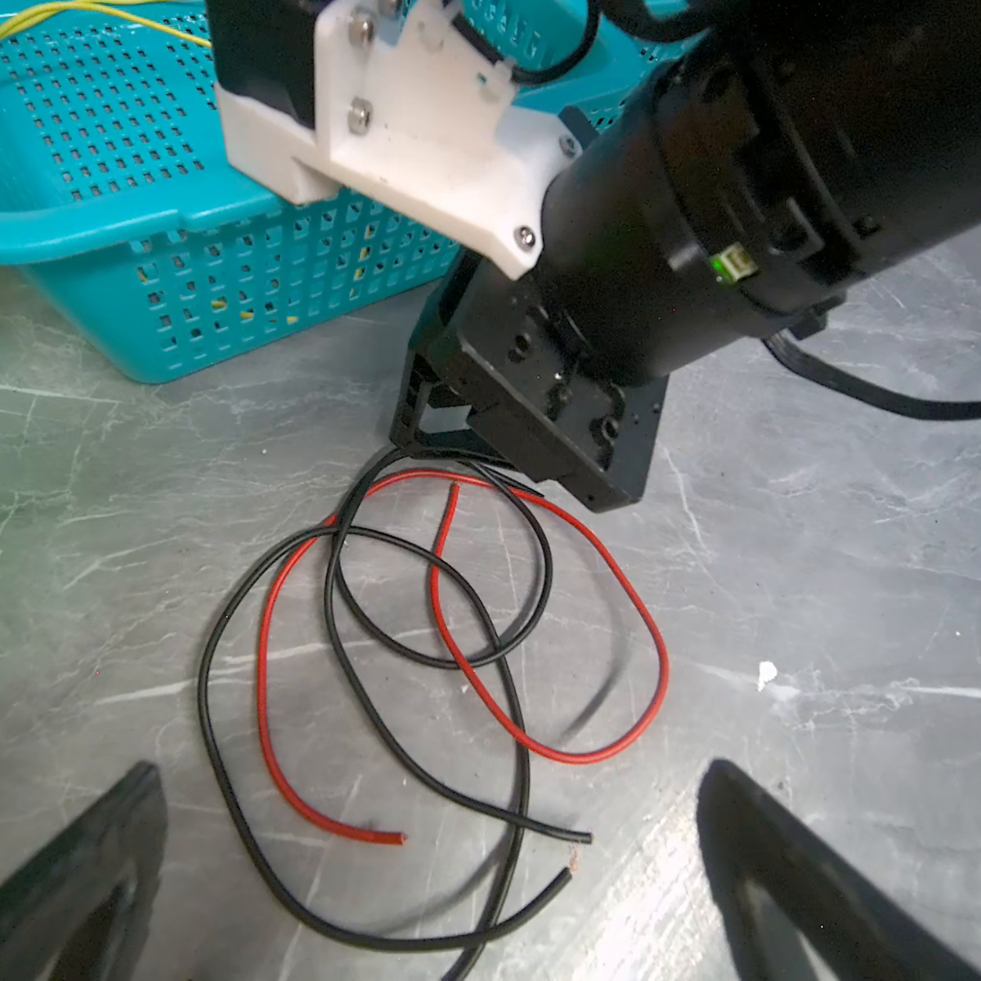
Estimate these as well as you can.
**Question:** If the right half of the photo were blacked out, could you still see the part of the teal basket at (42,158)?
A: yes
B: no
**Answer:** A

**Question:** If the robot turned its wrist camera as little as possible so that the teal basket at (42,158) just slipped out of view, would it turn right or left?
A: right
B: left
**Answer:** A

